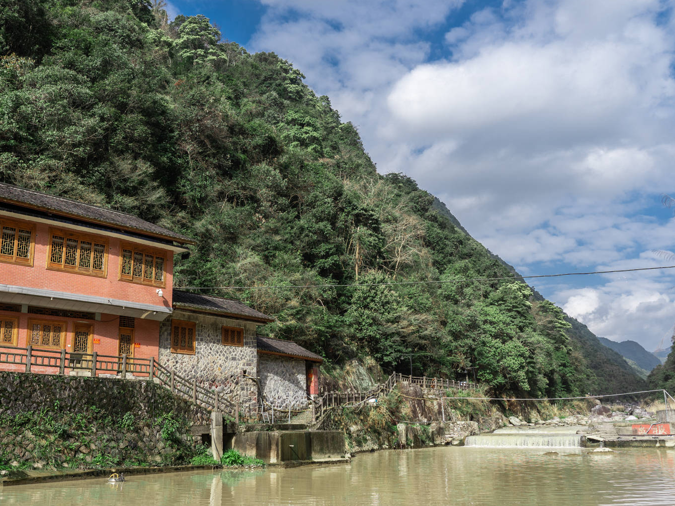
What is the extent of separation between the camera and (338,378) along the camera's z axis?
114 ft

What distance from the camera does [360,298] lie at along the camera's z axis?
38429 millimetres

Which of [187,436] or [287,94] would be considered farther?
[287,94]

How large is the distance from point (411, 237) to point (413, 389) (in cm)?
1516

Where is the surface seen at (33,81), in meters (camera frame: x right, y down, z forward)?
(-15.32, -8.68, 29.72)

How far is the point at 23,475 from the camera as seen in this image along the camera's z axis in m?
14.2

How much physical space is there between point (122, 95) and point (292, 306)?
15.2 m

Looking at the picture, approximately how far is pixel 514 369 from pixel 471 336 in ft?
14.8

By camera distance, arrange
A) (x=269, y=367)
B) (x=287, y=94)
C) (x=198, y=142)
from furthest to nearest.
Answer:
(x=287, y=94)
(x=198, y=142)
(x=269, y=367)

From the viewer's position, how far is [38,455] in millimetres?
15395

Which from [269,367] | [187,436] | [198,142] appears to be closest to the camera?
[187,436]

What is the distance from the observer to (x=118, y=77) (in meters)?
33.4

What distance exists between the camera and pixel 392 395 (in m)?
34.5

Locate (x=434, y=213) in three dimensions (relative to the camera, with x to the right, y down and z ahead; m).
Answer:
(11.39, -4.68, 74.28)

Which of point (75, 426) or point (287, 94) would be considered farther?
point (287, 94)

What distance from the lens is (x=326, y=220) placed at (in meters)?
40.9

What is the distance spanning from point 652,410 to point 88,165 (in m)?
53.7

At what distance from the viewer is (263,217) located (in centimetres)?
4018

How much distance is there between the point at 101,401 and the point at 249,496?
6501 mm

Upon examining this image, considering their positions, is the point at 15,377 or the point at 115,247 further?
the point at 115,247

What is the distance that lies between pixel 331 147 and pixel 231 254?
2893 centimetres

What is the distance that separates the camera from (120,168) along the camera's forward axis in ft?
103

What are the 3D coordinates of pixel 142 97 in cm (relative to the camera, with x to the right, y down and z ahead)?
(-1129, -898, 3463)
